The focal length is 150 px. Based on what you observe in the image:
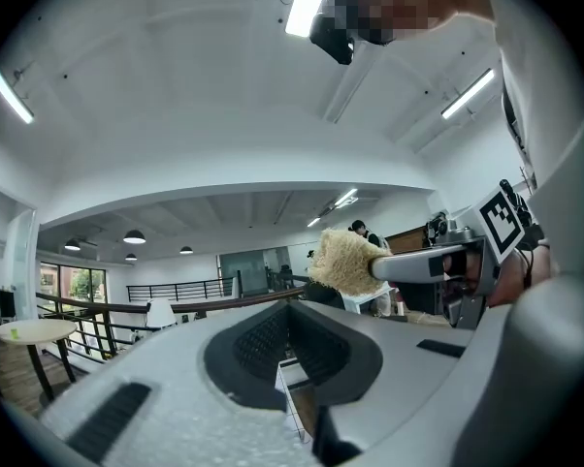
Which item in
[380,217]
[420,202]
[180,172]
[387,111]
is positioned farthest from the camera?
[380,217]

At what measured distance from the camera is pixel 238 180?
4.900 feet

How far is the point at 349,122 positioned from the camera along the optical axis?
233.0 cm

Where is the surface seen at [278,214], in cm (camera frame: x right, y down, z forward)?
(-56.0, -81.3, 622.0)

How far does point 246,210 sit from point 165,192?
446.3 centimetres

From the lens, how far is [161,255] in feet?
17.376

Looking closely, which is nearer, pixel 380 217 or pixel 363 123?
pixel 363 123

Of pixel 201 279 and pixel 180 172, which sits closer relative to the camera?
pixel 180 172

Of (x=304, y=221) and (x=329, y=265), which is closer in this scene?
(x=329, y=265)

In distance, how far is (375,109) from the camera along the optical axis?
2055mm

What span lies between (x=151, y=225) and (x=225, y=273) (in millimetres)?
3873

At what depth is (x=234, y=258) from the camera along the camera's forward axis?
673.5 centimetres

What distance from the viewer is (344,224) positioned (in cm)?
665.5

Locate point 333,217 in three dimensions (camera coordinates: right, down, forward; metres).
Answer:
(2.089, -0.806, 7.268)

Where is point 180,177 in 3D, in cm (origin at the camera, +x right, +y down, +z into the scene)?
(-122.9, -61.6, 132.4)

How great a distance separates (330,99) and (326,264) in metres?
2.991

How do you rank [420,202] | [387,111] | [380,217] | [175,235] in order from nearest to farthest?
[387,111]
[420,202]
[380,217]
[175,235]

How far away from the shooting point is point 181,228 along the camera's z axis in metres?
5.593

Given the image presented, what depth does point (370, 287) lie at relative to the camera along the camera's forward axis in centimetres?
15.2

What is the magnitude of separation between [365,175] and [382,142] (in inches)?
51.10

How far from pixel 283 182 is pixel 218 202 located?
12.949ft

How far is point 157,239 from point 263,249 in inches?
201.52

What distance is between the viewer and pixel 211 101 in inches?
63.98
